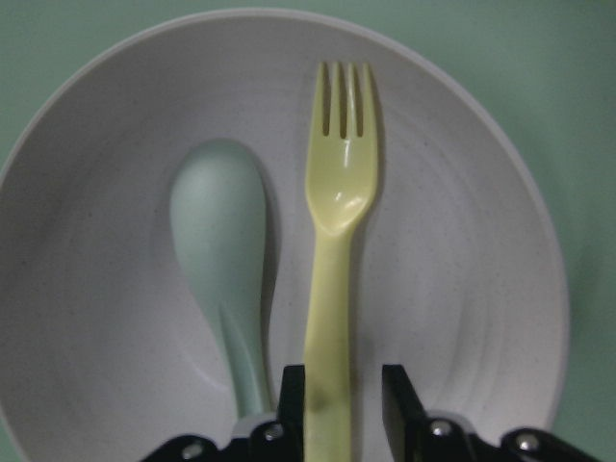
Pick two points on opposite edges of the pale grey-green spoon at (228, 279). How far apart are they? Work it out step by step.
Physical size ≈ 2.7 cm
Endpoints: (187, 281), (263, 278)
Apparent size = √((263 - 187)² + (281 - 278)²) = 76 px
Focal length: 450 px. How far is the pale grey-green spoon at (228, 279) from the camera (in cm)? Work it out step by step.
Depth = focal length × physical size / apparent size = 450 × 2.7 / 76 = 16.0 cm
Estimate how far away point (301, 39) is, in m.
0.14
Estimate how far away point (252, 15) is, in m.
0.14
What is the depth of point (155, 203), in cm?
17.1
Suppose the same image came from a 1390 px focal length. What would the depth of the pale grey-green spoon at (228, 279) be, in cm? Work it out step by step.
Depth = focal length × physical size / apparent size = 1390 × 2.7 / 76 = 49.4 cm
